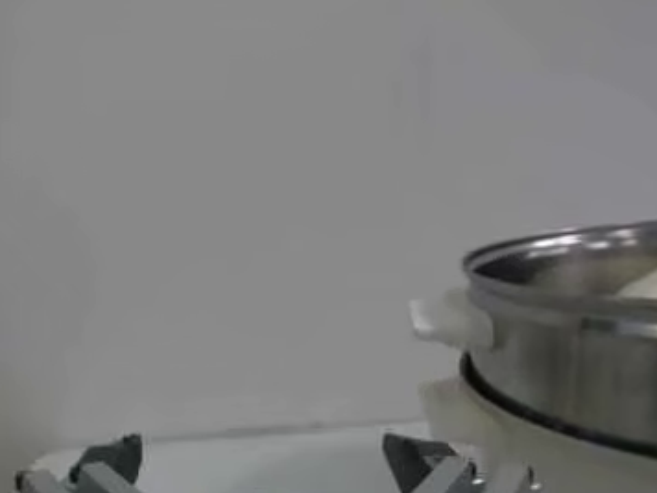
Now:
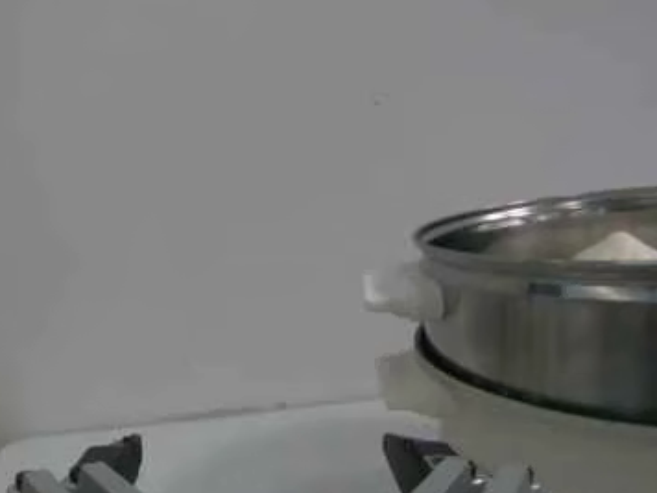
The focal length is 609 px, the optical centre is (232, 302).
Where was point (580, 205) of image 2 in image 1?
[633, 234]
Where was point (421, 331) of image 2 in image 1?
[467, 359]
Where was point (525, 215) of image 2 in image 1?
[575, 242]
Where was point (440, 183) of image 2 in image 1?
[481, 207]
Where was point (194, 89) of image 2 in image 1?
[238, 110]
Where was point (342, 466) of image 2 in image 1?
[378, 489]
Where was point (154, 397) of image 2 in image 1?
[189, 413]
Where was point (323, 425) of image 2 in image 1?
[358, 447]
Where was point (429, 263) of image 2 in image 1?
[475, 291]
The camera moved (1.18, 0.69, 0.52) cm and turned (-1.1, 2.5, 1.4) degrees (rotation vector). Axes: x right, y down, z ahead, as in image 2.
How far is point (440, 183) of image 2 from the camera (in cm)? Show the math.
In image 1: (481, 207)
Lens distortion: small
Corrected for the turn = (481, 207) rotated by (1.1, -2.5, -1.4) degrees = (449, 191)
Shift in x = 449 - 440 = 9 px, too small to triangulate
Depth ≈ 64.3 cm
